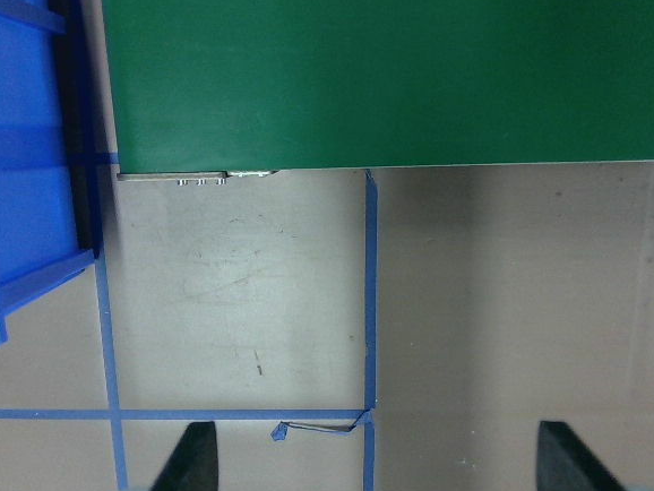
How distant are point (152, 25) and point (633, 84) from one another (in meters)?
0.34

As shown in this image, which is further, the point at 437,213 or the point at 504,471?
the point at 504,471

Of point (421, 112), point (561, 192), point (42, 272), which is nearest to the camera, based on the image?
point (421, 112)

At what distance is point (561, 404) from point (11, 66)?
1.737 feet

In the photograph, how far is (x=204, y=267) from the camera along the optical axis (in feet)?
1.53

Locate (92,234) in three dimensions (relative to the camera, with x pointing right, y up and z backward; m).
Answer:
(-0.205, 0.009, -0.464)

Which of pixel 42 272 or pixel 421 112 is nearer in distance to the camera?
pixel 421 112

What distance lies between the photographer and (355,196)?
45.0 centimetres

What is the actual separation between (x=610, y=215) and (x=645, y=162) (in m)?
0.05

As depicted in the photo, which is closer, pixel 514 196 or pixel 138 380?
pixel 514 196

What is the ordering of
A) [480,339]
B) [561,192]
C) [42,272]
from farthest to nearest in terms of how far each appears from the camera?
[480,339], [561,192], [42,272]

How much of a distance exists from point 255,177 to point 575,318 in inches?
12.25

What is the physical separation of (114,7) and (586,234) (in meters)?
0.41

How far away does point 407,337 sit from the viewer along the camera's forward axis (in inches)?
18.70

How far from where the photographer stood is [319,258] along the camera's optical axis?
462 millimetres

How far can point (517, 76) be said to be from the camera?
36.2cm

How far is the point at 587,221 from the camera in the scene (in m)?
0.45

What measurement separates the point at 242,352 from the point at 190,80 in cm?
24.2

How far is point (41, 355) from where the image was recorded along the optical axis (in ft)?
1.60

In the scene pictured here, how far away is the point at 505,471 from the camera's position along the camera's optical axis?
500 mm

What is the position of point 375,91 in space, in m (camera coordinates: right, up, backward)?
(0.034, 0.108, -0.367)

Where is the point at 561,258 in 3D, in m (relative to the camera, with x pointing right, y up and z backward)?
(0.206, -0.011, -0.456)

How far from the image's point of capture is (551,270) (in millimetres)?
458
